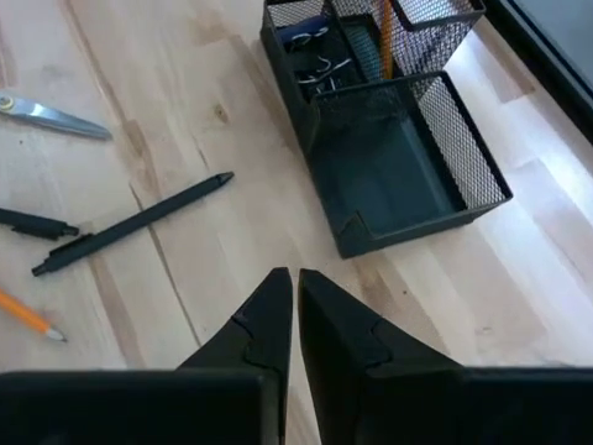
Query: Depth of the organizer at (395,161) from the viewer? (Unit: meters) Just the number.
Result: 0.318
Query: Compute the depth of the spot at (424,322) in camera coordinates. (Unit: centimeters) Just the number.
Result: 27.9
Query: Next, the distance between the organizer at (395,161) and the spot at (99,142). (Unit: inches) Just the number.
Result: 8.8
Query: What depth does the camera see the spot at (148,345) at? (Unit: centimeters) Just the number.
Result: 24.1
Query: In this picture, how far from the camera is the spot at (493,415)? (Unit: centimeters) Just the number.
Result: 3.8
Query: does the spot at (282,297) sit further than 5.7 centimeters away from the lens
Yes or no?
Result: Yes
